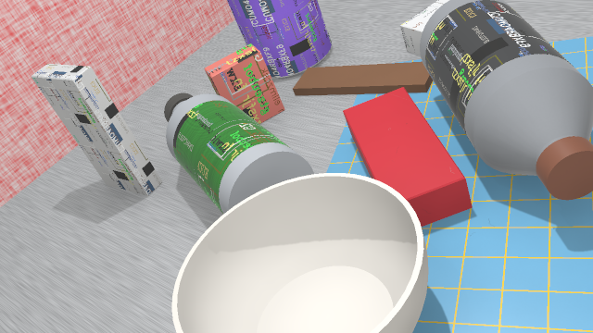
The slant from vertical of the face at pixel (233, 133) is 83°.
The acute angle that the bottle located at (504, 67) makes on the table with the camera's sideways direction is 84°.
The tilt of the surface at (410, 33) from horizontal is 89°.
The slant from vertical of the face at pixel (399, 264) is 39°.
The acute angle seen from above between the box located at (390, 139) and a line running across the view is 80°.
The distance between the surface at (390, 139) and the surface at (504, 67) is 9cm.
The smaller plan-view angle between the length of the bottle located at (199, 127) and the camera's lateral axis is 59°.
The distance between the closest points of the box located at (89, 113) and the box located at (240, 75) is 7cm.
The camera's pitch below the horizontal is 35°.
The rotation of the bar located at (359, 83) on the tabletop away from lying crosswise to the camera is 27°.
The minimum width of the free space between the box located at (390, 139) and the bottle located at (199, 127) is 3cm.
